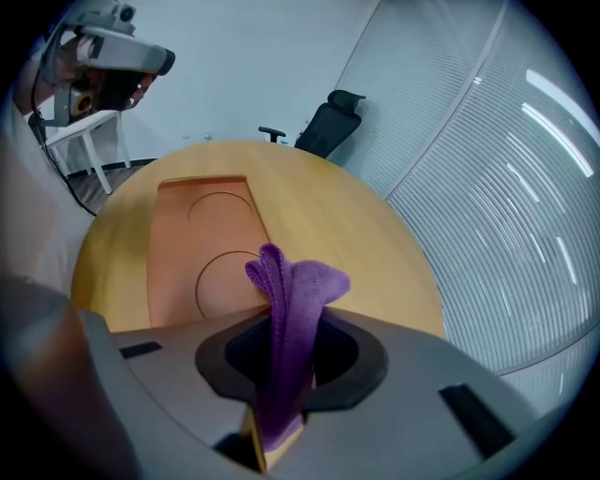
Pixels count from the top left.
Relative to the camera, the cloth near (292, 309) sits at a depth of 7.8 cm.
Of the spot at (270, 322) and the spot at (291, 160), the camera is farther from the spot at (291, 160).
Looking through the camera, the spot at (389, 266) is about 34.2 cm away.
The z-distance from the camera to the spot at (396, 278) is 32.4 cm.
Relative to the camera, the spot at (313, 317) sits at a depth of 7.7 cm.
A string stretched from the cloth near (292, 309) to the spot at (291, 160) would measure 54.8 cm.
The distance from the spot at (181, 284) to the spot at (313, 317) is 12.9 cm.
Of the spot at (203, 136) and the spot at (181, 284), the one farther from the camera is the spot at (203, 136).
